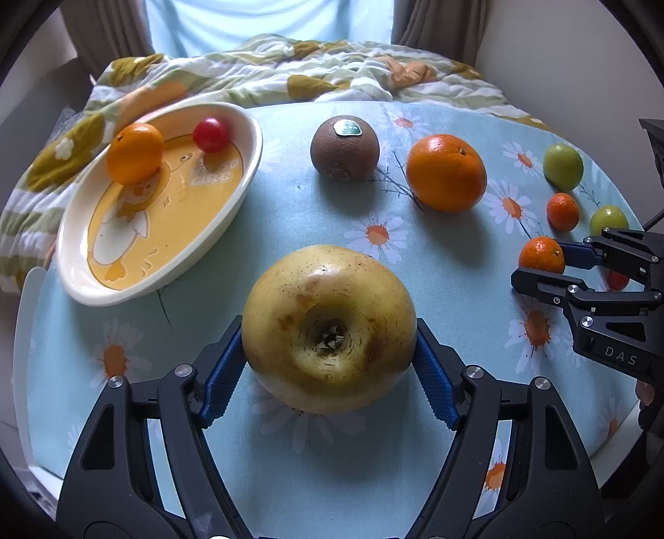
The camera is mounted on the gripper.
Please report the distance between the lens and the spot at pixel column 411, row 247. 15.6 cm
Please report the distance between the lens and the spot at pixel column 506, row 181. 19.1 cm
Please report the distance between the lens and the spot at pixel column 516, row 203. 17.8 cm
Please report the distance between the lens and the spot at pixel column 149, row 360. 11.8 cm
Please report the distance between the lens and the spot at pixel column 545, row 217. 17.2 cm
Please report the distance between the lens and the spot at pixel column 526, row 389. 6.1 cm
